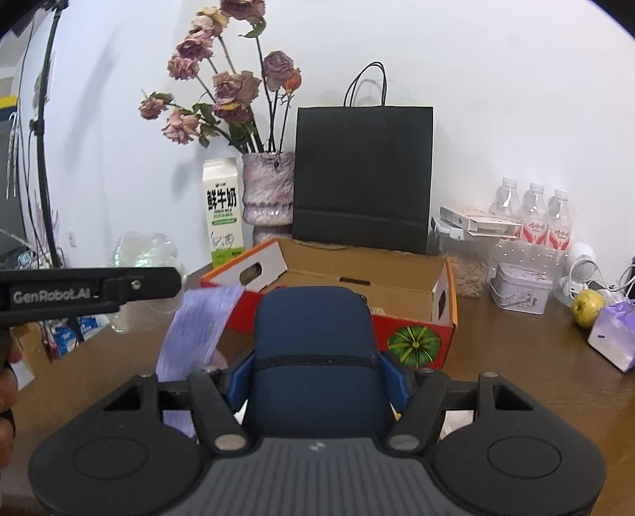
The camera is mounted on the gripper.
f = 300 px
Question: In this picture, how far from the camera is point (553,181)? No need to be exact.
Answer: Around 43 cm

Question: Between point (412,355) and point (302,424), which is at greater depth?
Answer: Point (412,355)

Question: Where along the depth axis is point (189,334), counting from the camera? No need to be exact.
Answer: Around 24 cm

Question: Which one's nearer, point (522,360) or point (443,230)?
Answer: Point (522,360)

Question: dist point (189,334) to point (412,355)? No need to be exact.
Answer: Around 23 cm

Question: Find the depth of point (297,203). No need to be exact.
Answer: Around 54 cm

Question: how far between point (522,360) and point (302,424)
No need to be exact.
Answer: Around 36 cm

